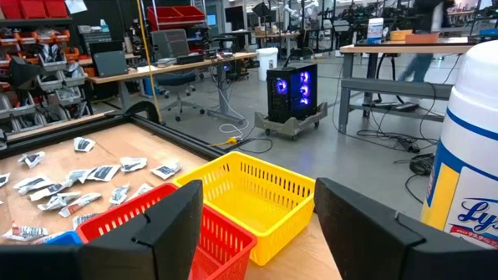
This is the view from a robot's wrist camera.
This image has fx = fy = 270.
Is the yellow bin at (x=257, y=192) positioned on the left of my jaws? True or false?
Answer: False
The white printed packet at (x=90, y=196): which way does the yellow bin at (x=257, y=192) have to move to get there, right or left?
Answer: Left
